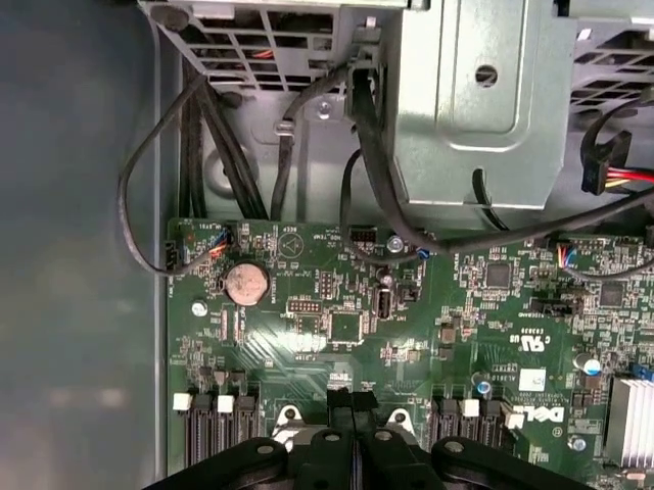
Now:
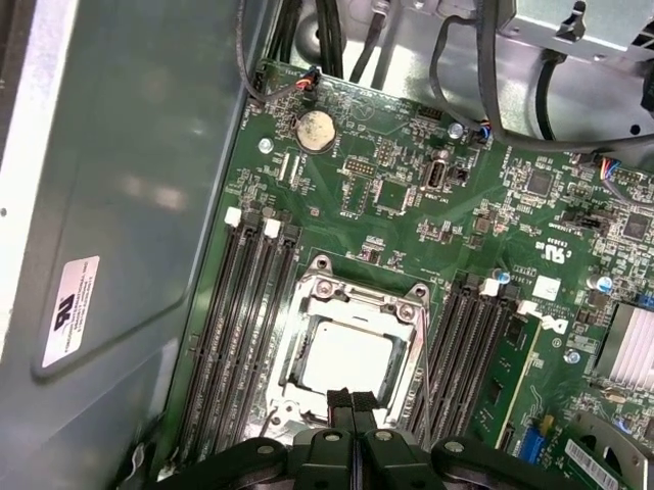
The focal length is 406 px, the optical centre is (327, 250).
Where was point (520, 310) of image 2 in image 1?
[508, 424]
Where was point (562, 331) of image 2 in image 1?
[560, 419]
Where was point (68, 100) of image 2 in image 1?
out of view
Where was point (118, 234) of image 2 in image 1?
out of view
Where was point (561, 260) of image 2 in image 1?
[541, 348]
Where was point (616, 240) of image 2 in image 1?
[594, 313]
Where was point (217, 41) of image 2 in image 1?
[101, 263]
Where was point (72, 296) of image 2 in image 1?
out of view
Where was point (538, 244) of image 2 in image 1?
[512, 338]
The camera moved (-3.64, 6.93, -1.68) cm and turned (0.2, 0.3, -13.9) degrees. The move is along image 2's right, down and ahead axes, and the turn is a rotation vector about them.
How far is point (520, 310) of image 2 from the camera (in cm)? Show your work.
In image 1: (508, 424)
Lens distortion: small
With the camera's turn undone = (508, 424) rotated by (-0.2, -0.3, 13.9) degrees = (459, 463)
Parallax in y = 463 - 310 = 153 px
Pixels from centre = 463 - 250 = 213 px
Depth = (focal length * move down - pixels from centre * move ahead) / parallax = (406 * 6.93 - 213 * (-1.68)) / 153 = (2813.58 - (-357.84)) / 153 = 3171.42 / 153 = 20.7 cm
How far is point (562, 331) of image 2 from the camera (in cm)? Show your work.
In image 1: (560, 419)
Lens distortion: small
With the camera's turn undone = (560, 419) rotated by (-0.2, -0.3, 13.9) degrees = (510, 471)
Parallax in y = 471 - 331 = 140 px
Pixels from centre = 471 - 250 = 221 px
Depth = (focal length * move down - pixels from centre * move ahead) / parallax = (406 * 6.93 - 221 * (-1.68)) / 140 = (2813.58 - (-371.28)) / 140 = 3184.86 / 140 = 22.7 cm
